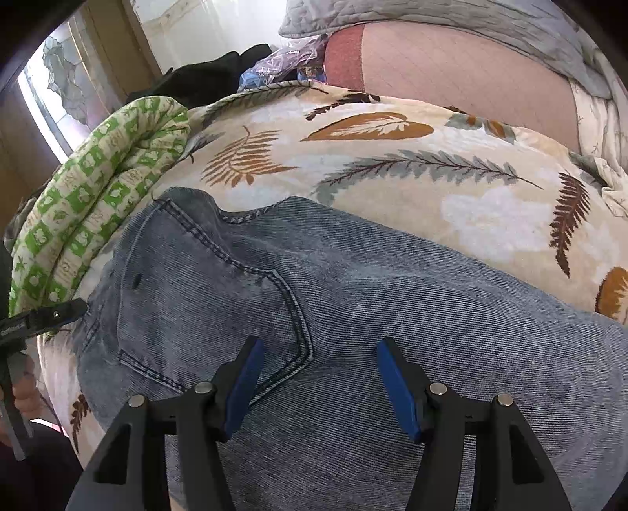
* **the surface at (456, 259) distance to camera:** 13.0 cm
* **camera depth of the surface at (258, 467):** 9.4 cm
* **direct distance the surface at (339, 466)–the surface at (202, 180):** 33.8 cm
* **farther item, the surface at (368, 285) vs the surface at (224, 160):** the surface at (224, 160)
* **lens-to-surface at (339, 466) distance:** 9.0 cm
